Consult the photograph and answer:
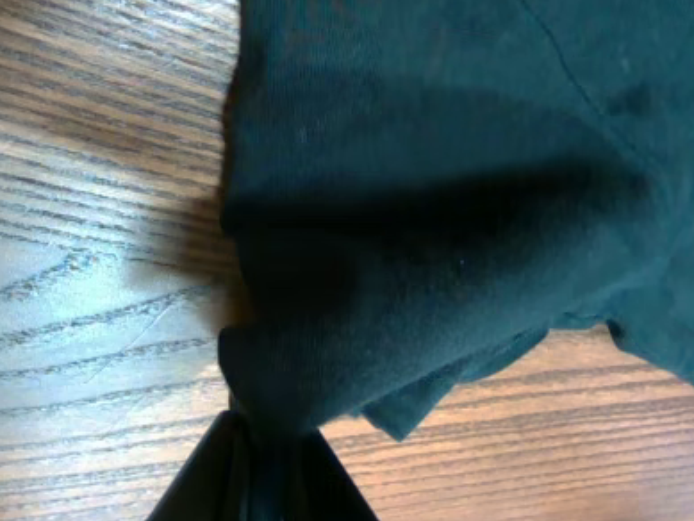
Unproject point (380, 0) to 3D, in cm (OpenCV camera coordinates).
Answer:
(0.6, -5.1, 11.3)

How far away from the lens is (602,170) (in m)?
0.16

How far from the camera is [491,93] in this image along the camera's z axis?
13.7cm

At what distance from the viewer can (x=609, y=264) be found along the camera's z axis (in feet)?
0.58

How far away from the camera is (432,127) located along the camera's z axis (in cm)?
13.5

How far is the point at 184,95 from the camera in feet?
0.34

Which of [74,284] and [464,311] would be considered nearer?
[74,284]

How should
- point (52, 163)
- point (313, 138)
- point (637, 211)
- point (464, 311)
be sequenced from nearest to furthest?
point (52, 163) → point (313, 138) → point (464, 311) → point (637, 211)

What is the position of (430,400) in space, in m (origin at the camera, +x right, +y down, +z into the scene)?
(0.024, 0.042, 0.179)

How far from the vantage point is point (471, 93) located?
5.30 inches

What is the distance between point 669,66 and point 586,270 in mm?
56

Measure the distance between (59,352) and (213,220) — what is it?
1.83 inches

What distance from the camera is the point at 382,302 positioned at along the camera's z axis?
134 millimetres

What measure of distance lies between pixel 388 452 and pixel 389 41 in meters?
0.14

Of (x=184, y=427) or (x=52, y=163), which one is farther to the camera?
(x=184, y=427)

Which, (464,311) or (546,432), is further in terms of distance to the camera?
(546,432)

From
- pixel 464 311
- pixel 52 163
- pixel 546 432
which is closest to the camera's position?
pixel 52 163

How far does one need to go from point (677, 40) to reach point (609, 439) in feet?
0.58

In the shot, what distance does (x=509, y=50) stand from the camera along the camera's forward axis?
0.13m

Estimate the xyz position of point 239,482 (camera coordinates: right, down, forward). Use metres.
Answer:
(-0.014, 0.029, 0.075)

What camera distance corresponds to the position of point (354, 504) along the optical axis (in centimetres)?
6.6

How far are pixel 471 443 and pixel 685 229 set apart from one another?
0.333 feet
